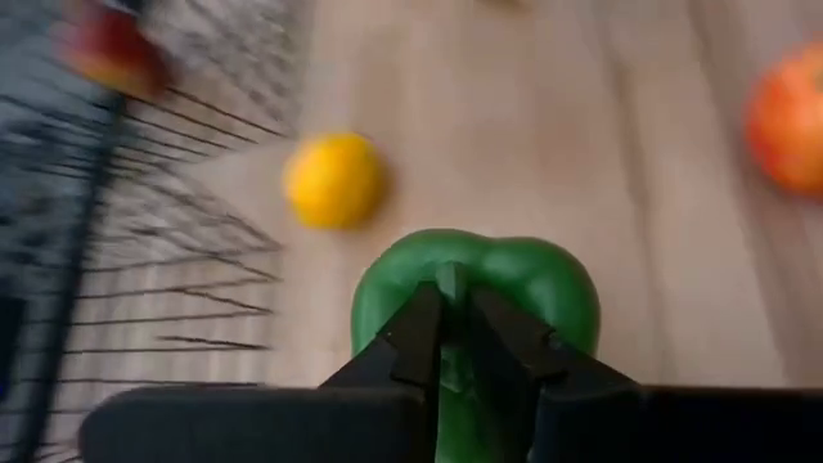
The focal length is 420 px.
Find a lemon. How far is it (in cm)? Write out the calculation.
Position in the image: (332, 174)
Edge pixels: (333, 134), (333, 228)
Size in the image = 228 - 134 = 94 px
True size: about 6.2 cm
Distance from the camera = focal length * true size / size in the image = 420 * 6.2 / 94 = 27.7 cm
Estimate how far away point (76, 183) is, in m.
0.435
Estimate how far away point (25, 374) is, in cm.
37.8
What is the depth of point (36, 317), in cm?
39.5
